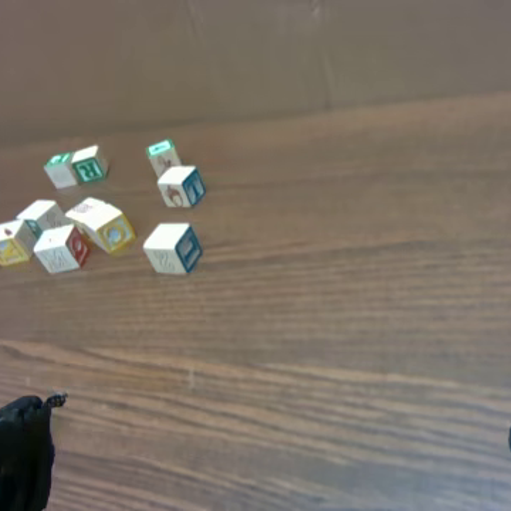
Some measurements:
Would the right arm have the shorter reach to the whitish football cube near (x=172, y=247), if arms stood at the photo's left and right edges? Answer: no
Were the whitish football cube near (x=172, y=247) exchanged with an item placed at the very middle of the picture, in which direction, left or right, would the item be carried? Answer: left
